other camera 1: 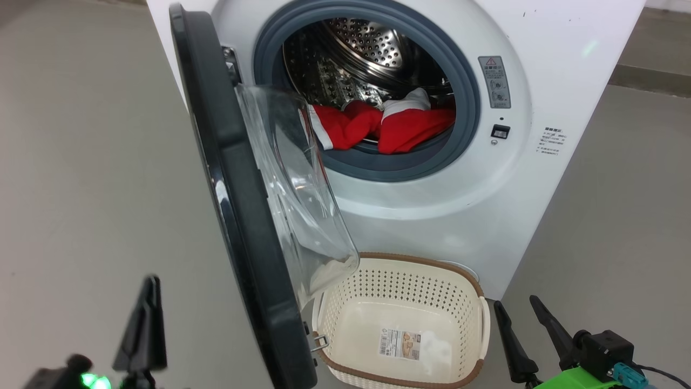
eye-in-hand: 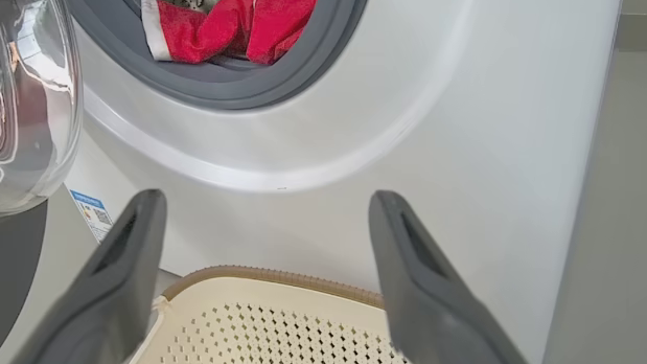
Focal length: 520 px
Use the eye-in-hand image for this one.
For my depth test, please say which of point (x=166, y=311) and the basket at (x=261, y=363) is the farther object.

basket at (x=261, y=363)

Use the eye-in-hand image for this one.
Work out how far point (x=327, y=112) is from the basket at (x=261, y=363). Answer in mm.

316

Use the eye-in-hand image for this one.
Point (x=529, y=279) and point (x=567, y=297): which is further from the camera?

point (x=567, y=297)

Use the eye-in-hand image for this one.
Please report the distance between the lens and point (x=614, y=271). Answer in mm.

648

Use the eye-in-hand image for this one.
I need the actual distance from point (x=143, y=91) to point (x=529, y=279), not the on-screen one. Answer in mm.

382

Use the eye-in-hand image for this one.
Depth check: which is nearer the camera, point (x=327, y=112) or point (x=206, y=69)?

point (x=327, y=112)

